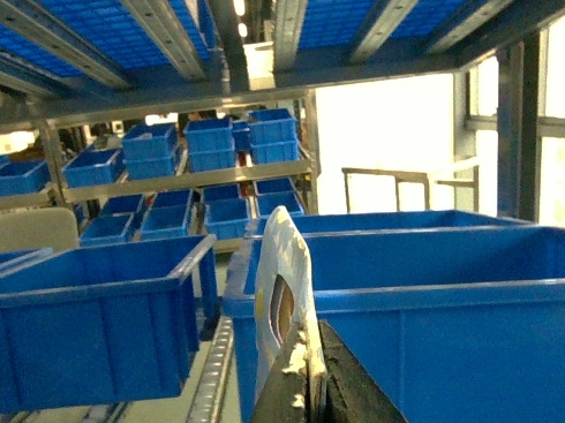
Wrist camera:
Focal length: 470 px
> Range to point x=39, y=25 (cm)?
54.7
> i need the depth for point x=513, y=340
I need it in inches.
15.1
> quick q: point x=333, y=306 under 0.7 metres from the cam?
Yes.
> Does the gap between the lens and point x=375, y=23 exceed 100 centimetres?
No.
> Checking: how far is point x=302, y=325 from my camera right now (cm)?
9.3
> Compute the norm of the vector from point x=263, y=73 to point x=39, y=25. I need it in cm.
43.0
